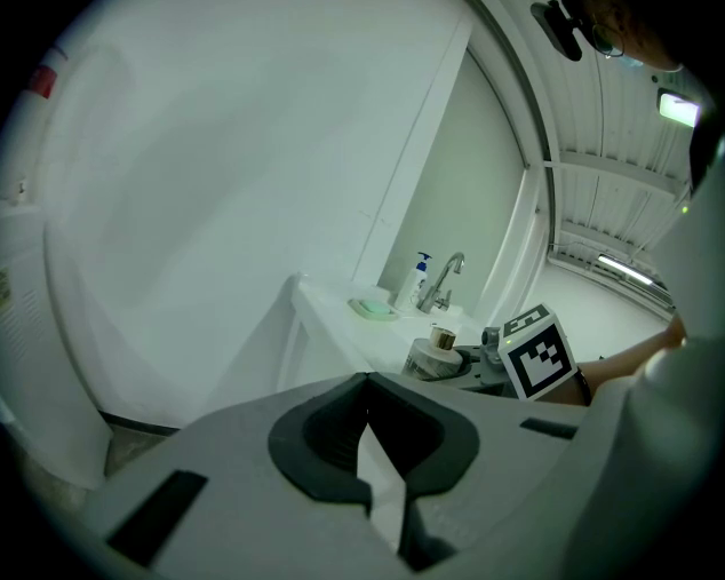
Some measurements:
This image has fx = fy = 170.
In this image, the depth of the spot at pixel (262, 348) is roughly 43.8 cm.
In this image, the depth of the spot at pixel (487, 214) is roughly 109.9 cm.
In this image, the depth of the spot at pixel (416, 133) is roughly 41.8 cm.
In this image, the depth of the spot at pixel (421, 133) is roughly 42.4 cm.
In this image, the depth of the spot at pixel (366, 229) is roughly 46.8 cm.
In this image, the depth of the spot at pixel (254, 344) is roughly 42.2 cm.
